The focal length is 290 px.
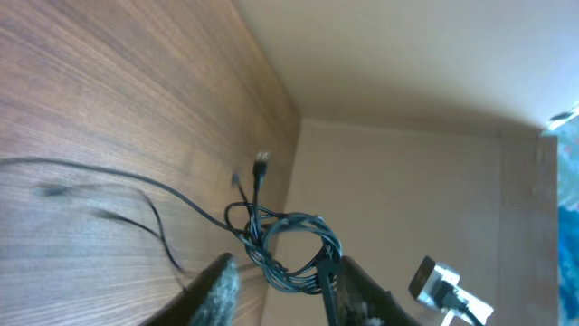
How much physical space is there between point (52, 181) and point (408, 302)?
0.905m

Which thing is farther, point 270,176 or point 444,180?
point 444,180

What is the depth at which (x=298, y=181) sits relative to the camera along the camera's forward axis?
1030 millimetres

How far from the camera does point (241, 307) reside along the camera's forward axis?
2.519ft

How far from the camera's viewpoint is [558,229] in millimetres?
808

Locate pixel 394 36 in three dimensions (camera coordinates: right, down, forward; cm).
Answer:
(20.8, -25.2, 57.9)

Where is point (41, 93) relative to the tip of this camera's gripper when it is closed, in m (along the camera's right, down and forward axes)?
(-0.229, -0.098, 0.173)

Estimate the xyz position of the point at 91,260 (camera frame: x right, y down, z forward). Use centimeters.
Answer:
(-23.2, 11.3, 33.9)

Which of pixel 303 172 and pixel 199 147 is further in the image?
pixel 303 172

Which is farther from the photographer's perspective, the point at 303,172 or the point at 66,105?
the point at 303,172

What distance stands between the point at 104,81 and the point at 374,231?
0.826 meters

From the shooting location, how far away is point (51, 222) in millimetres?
291

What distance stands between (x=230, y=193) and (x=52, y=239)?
358 millimetres

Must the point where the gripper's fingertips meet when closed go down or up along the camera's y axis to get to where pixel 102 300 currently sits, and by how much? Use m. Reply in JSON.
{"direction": "down", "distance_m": 0.135}

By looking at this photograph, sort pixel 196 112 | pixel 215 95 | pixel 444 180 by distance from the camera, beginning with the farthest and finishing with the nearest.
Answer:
1. pixel 444 180
2. pixel 215 95
3. pixel 196 112

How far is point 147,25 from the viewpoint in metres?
0.370

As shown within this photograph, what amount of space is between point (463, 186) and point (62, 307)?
3.204ft

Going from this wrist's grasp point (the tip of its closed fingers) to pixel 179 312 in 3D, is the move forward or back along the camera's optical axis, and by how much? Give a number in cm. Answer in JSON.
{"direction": "back", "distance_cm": 3.8}

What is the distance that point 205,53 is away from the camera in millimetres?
492

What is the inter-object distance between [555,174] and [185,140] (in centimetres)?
100.6

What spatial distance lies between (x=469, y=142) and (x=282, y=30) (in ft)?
2.260

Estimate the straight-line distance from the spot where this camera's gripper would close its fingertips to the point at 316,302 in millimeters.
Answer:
916

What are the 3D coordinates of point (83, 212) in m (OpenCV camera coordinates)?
(-0.229, 0.054, 0.322)

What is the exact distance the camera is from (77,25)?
0.290 m

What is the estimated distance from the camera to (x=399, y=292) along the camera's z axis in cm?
87.2

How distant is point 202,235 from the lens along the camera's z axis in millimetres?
552

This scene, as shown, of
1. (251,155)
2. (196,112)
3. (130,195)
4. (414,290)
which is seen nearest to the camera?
(414,290)
